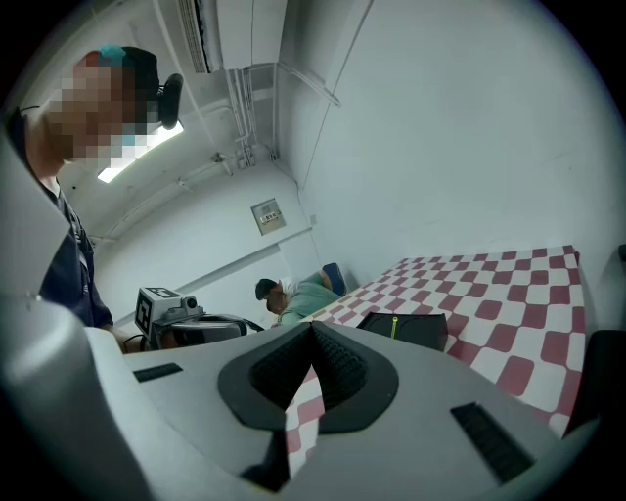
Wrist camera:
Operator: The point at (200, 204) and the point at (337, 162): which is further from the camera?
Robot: the point at (200, 204)
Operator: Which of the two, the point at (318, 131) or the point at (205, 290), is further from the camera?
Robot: the point at (205, 290)
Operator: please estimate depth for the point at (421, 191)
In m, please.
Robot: approx. 0.68 metres
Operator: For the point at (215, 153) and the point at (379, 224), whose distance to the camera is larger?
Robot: the point at (215, 153)
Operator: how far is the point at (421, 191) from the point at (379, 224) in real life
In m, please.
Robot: approx. 0.49 metres
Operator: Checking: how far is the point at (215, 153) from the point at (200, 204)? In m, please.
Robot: approx. 1.04 metres
